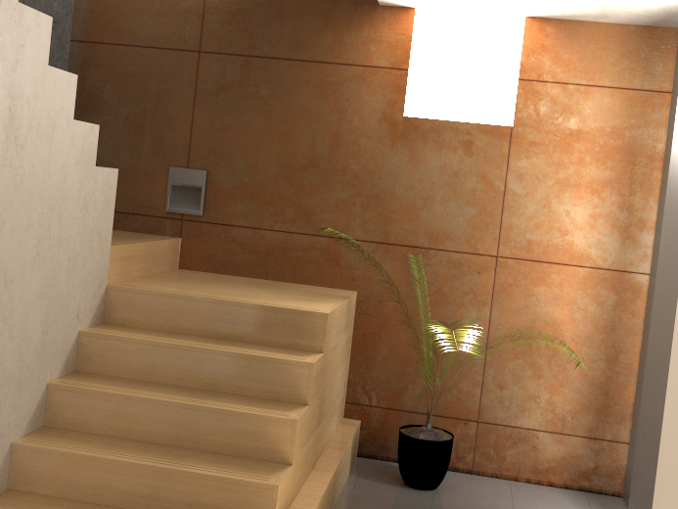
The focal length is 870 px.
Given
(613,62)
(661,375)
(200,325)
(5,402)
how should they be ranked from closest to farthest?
(5,402) < (661,375) < (200,325) < (613,62)

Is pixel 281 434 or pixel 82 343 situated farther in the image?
pixel 82 343

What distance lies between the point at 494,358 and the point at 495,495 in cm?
72

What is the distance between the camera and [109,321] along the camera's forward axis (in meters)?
4.05

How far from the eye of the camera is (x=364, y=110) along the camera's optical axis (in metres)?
4.82

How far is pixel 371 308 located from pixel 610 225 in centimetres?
137

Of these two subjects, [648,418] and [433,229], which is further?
[433,229]

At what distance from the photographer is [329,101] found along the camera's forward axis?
4.85m

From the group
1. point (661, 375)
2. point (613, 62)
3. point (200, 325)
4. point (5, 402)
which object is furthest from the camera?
point (613, 62)

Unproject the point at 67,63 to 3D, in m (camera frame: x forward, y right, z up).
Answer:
(5.06, -1.59, 1.13)

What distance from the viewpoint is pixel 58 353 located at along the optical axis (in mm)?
3638

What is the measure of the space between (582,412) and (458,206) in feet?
4.27

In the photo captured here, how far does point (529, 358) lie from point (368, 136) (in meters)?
1.51

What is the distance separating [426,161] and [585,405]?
1.58 meters

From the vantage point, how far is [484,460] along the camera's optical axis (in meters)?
4.83

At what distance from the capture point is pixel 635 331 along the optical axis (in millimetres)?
4669

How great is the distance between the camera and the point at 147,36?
4.98m

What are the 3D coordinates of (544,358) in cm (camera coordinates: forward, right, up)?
(475, 112, -57)

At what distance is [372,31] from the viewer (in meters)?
4.79

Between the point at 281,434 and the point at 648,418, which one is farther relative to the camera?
the point at 648,418

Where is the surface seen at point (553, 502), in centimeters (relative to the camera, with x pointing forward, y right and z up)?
(453, 110, -128)

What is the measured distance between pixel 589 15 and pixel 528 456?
2385 mm

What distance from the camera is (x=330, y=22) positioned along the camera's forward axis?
4818mm
